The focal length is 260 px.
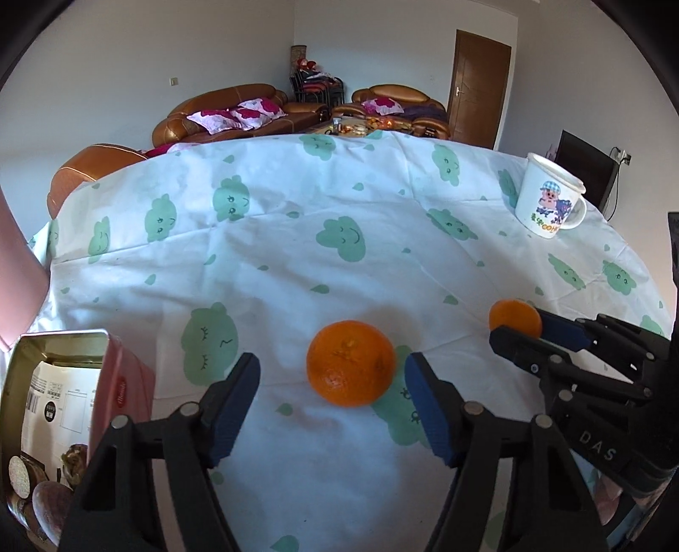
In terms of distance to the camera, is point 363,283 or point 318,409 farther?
point 363,283

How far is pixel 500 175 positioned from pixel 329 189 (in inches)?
10.86

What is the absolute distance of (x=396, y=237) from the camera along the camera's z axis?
240mm

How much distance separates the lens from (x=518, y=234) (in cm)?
26.5

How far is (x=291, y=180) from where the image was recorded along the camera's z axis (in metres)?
0.277

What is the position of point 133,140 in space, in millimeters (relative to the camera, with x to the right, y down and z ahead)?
(-1828, -1384, 1554)

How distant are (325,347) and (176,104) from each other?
2987 millimetres

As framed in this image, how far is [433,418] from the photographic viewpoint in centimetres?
7.5

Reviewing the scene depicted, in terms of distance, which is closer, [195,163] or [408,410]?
[408,410]

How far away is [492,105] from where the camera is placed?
2677 mm

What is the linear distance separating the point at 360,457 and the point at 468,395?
2.96 inches

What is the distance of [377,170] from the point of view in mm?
289

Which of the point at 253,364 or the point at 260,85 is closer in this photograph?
the point at 253,364

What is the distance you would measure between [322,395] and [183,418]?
0.069m

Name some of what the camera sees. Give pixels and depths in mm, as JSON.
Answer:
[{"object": "pink tin box", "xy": [122, 382], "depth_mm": 100}, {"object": "cloud-print tablecloth", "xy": [339, 238], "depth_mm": 237}]

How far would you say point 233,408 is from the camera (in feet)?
0.260

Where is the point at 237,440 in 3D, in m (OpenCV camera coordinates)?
(-0.050, 0.080, 0.115)

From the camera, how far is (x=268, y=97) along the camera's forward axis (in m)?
2.570
